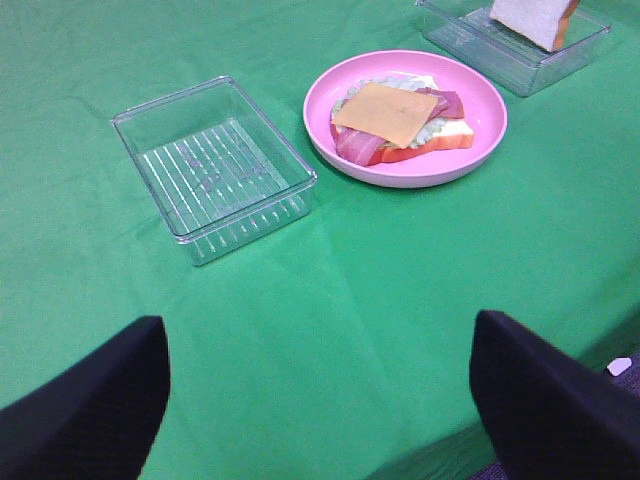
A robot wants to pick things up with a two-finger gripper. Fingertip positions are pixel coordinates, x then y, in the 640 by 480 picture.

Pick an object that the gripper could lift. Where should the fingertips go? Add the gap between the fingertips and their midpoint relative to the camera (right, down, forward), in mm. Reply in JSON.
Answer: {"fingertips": [[249, 157], [296, 137]], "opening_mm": 55, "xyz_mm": [-46, -73, 508]}

